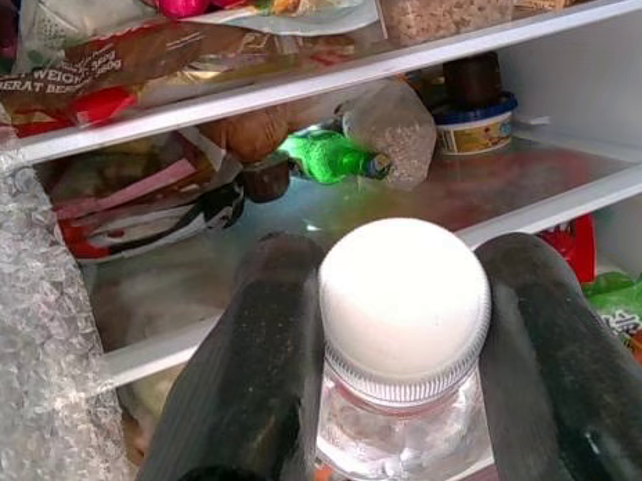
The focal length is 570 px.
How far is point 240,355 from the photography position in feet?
0.218

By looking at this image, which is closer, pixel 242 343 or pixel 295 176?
pixel 242 343

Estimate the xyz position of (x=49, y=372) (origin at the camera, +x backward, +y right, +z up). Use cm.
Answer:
(-24.8, -11.4, -5.6)

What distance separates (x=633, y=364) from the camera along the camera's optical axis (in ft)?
0.215

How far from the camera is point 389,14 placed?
362 mm

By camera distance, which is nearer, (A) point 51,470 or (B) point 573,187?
(A) point 51,470

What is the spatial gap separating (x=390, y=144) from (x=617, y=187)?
23.4 centimetres

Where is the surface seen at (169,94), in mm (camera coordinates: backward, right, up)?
(-316, -83, 81)

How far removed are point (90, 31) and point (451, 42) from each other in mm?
237

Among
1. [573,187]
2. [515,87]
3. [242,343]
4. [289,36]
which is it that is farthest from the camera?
[515,87]

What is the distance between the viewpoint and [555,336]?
0.226ft

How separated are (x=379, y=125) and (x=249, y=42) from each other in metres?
0.328

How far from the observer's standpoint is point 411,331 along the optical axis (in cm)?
8.4

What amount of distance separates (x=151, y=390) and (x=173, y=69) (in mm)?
225

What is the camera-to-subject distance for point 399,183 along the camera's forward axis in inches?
23.79

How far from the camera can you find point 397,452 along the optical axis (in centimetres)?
10.7

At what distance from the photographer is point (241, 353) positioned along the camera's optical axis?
6.7 cm

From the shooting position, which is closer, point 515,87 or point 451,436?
point 451,436

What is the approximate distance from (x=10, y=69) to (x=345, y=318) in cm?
39.3

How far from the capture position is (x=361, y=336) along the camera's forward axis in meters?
0.085

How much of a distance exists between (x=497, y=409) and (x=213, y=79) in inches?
10.81

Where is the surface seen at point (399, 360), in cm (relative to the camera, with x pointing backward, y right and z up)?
(-8.3, 1.2, -1.8)

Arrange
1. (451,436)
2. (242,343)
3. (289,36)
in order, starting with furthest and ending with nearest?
(289,36), (451,436), (242,343)
